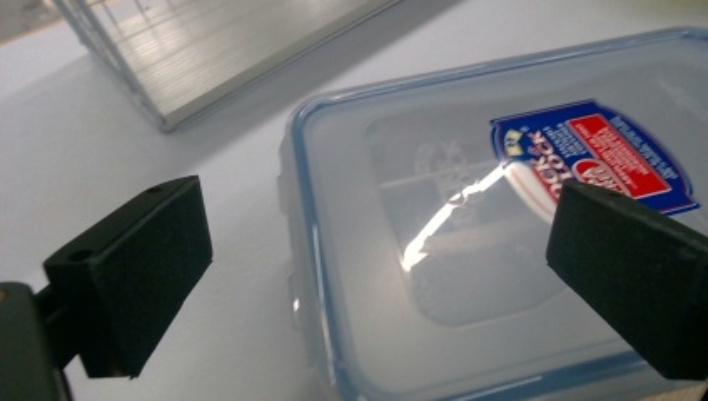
Input: From this vantage point, how far off is the spot at (x=82, y=44), in millimetres?
Output: 320
Input: Could you estimate how far the spot at (x=343, y=101) is from the camera, in millimetres?
Output: 251
Input: What distance is the spot at (x=241, y=166) from the camera at, in millimetres?
Output: 224
Input: The spot at (x=361, y=324) — depth, in millimetres?
Output: 164
Input: The spot at (x=304, y=234) or the spot at (x=503, y=20), farther from camera?
Output: spot at (x=503, y=20)
Input: Find the depth of the spot at (x=388, y=49). Give it in millimetres.
Output: 289
